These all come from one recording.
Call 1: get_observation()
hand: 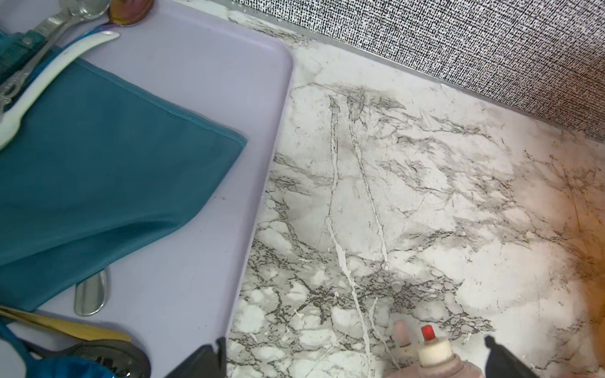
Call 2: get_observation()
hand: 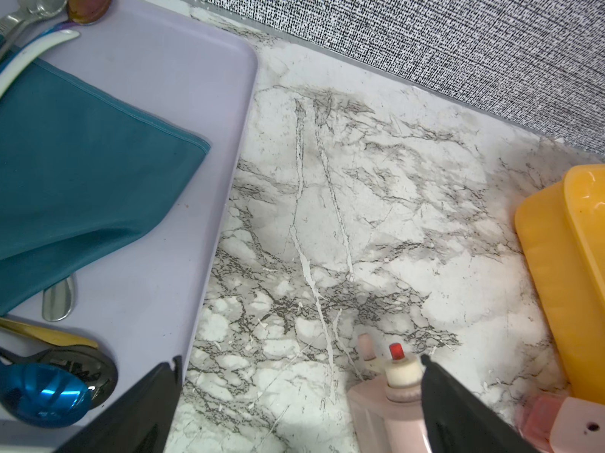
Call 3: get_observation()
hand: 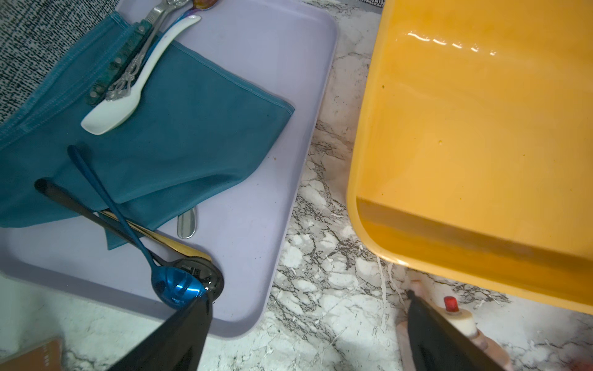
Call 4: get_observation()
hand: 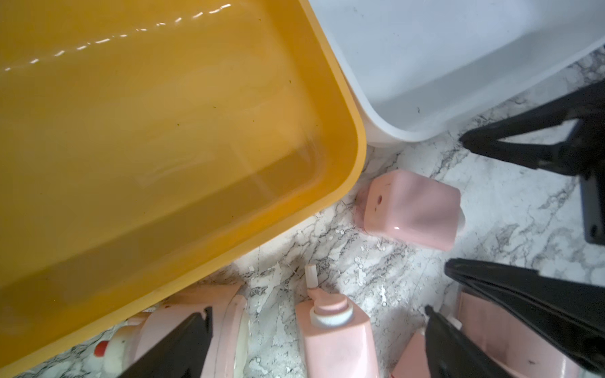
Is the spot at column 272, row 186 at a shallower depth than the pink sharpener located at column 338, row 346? nope
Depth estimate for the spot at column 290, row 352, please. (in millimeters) 222 millimetres
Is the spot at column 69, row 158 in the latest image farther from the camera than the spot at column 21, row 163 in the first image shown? nope
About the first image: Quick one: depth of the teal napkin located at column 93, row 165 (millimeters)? 267 millimetres
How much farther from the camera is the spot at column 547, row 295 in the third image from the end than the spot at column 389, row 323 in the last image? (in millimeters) 57 millimetres
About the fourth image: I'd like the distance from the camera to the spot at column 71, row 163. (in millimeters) 212 millimetres
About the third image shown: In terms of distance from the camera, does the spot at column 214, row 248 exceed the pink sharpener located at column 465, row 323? yep
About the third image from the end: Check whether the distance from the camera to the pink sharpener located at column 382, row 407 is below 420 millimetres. yep
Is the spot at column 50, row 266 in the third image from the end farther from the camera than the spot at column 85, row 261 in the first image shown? nope
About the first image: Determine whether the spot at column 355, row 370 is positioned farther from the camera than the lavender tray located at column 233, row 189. nope
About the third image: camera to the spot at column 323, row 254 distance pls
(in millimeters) 230 millimetres
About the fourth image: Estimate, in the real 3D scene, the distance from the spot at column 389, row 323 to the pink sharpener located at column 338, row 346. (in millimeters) 117 millimetres
